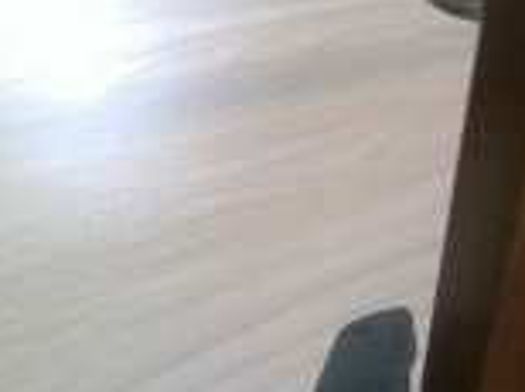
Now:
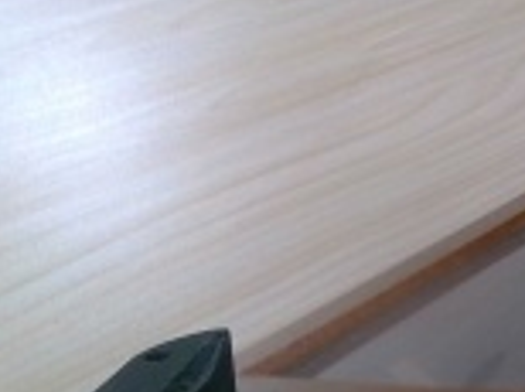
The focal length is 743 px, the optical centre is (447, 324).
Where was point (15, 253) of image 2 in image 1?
[166, 320]
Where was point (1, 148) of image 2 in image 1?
[144, 178]
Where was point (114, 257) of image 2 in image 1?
[276, 338]
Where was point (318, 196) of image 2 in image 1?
hidden
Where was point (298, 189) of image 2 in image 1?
hidden
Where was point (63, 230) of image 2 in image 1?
[218, 295]
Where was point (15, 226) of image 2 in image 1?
[164, 284]
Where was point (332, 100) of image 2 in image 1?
hidden
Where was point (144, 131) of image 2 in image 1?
[299, 177]
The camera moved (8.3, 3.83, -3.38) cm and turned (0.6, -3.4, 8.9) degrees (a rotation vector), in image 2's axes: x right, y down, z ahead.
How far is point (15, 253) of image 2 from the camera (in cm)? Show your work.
Match in image 1: (166, 320)
Lens distortion: small
With the camera's turn undone = (166, 320) rotated by (-0.6, 3.4, -8.9) degrees = (218, 367)
Parallax in x = 218 − 15 = 203 px
Pixels from centre = 218 − 447 = -229 px
Depth = (focal length × move right − pixels from centre × move ahead) ÷ parallax = (743 × 8.3 − (-229) × (-3.38)) ÷ 203 = (6166.9 − 774.02) ÷ 203 = 5392.88 ÷ 203 = 26.6 cm
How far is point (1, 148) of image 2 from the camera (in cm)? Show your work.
Match in image 1: (144, 178)
Lens distortion: small
With the camera's turn undone = (144, 178) rotated by (-0.6, 3.4, -8.9) degrees = (177, 233)
Parallax in x = 177 − 1 = 176 px
Pixels from centre = 177 − 447 = -270 px
Depth = (focal length × move right − pixels from centre × move ahead) ÷ parallax = (743 × 8.3 − (-270) × (-3.38)) ÷ 176 = (6166.9 − 912.6) ÷ 176 = 5254.3 ÷ 176 = 29.9 cm
